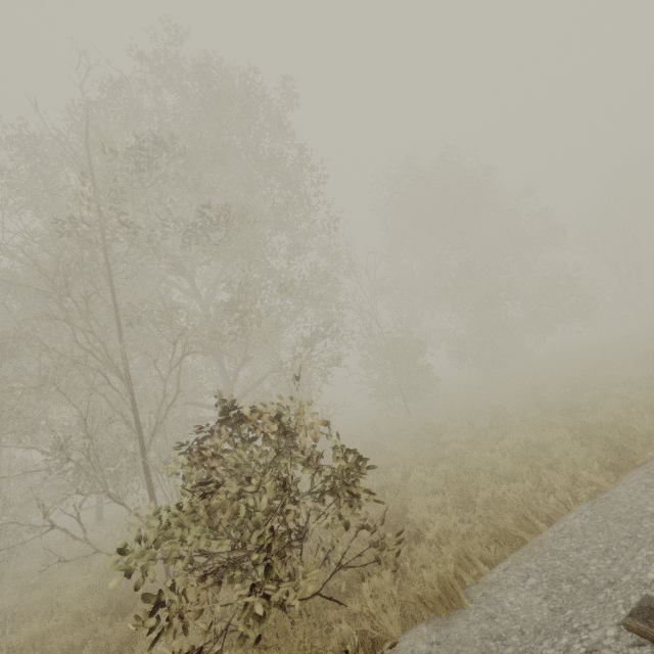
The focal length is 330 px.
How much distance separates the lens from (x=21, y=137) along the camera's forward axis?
11664 millimetres

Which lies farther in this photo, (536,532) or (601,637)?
(536,532)

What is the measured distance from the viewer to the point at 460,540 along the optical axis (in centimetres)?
439

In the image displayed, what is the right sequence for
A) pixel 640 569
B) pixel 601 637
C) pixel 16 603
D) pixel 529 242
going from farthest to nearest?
1. pixel 529 242
2. pixel 16 603
3. pixel 640 569
4. pixel 601 637

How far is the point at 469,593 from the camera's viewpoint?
3.66m

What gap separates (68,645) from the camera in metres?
5.74

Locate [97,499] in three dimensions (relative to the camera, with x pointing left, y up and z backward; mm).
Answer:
(10025, -7524, -14289)

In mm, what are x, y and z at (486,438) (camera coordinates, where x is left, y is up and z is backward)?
(-4979, -3483, -10180)

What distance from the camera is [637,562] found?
3.13m

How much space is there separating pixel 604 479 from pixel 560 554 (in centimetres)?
224

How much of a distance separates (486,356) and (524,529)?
19.5 metres

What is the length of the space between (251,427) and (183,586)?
1599 mm

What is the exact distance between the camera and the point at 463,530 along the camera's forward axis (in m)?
5.04

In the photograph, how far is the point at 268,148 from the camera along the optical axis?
13445 mm

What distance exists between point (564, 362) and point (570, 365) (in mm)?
328

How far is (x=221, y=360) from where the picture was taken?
49.8 ft

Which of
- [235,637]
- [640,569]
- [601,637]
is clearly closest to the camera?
[601,637]

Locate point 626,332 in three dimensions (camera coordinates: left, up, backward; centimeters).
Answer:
(-2193, -41, -2391)

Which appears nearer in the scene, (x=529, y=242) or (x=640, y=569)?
(x=640, y=569)

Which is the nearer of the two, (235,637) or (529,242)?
(235,637)

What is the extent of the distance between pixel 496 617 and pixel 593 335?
34182 mm

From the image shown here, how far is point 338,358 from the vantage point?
1375cm
